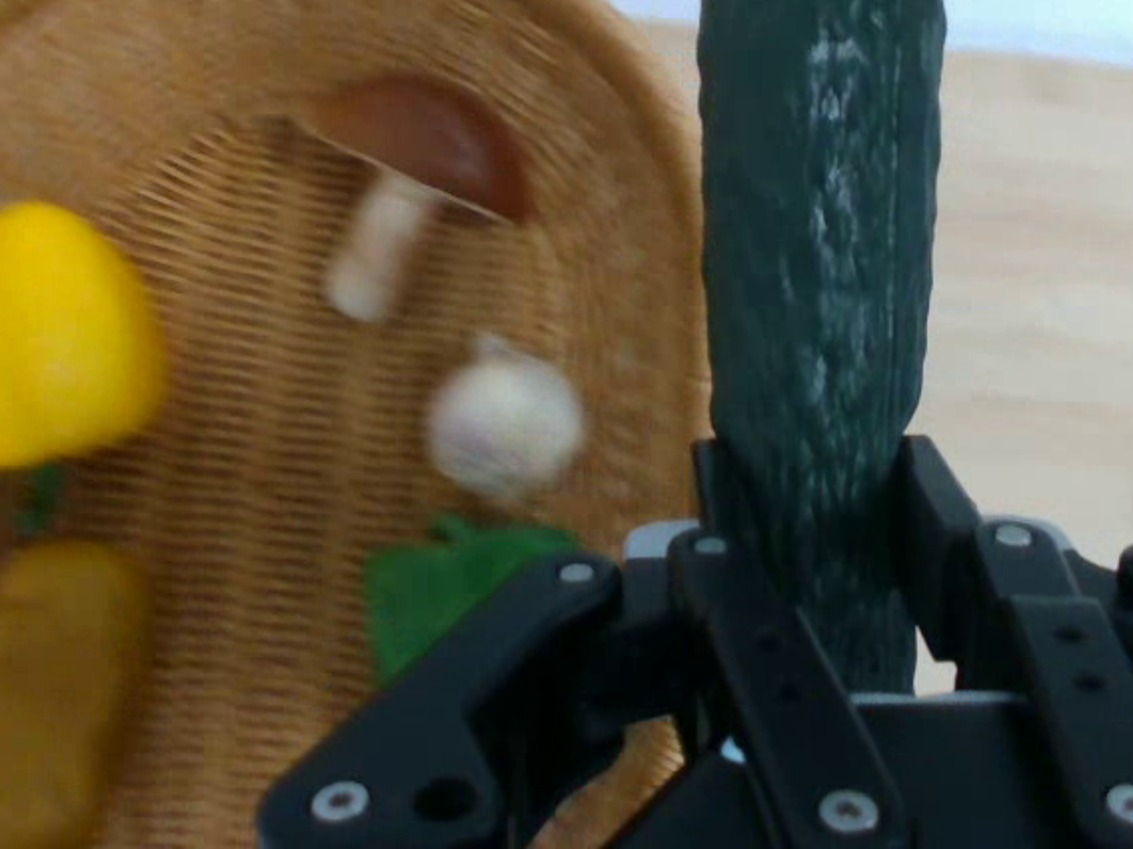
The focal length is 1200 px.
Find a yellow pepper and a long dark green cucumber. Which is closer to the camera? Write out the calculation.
Yellow pepper: at (50, 340), depth ≈ 33.9 cm
Long dark green cucumber: at (820, 212), depth ≈ 17.0 cm
Comparison: 17.0 < 33.9
Closer to the camera: long dark green cucumber
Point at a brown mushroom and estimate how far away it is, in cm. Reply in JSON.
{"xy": [410, 160], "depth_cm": 36.2}
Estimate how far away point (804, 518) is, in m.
0.178
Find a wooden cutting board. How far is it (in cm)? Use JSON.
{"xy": [1100, 272], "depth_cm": 45.9}
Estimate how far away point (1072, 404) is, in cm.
44.5
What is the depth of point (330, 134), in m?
0.365
